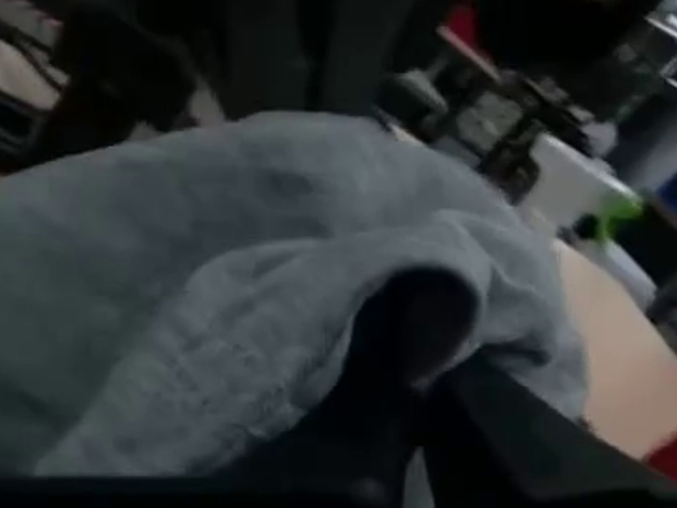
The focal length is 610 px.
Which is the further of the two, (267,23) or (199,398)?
(267,23)

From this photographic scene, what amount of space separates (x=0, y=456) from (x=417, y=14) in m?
0.117

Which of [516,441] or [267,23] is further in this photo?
[267,23]

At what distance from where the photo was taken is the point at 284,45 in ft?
0.382

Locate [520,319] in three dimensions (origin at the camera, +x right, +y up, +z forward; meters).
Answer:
(0.028, -0.010, 0.094)

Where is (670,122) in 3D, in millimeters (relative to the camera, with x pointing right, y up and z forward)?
(2295, 908, 4131)

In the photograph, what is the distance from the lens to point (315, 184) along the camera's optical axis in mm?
98

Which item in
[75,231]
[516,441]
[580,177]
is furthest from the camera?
[580,177]

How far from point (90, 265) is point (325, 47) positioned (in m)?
0.060

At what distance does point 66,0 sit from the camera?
0.367m

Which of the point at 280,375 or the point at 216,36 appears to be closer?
the point at 280,375

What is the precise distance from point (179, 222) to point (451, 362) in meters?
0.050

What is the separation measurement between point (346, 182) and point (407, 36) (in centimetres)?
5.2

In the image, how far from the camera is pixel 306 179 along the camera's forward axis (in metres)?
0.098

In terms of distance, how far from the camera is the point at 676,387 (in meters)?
1.021

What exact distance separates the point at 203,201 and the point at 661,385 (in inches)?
41.35

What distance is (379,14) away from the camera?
0.402 feet

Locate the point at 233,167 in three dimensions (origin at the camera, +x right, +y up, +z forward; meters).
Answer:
(-0.017, 0.014, 0.100)

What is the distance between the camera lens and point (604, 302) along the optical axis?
43.62 inches

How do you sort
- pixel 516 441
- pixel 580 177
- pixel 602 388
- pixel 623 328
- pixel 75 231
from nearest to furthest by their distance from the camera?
pixel 516 441
pixel 75 231
pixel 580 177
pixel 602 388
pixel 623 328

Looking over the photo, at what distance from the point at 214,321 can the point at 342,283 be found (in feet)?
0.059

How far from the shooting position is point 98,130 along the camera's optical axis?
0.417 meters

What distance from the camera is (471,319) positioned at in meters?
0.083
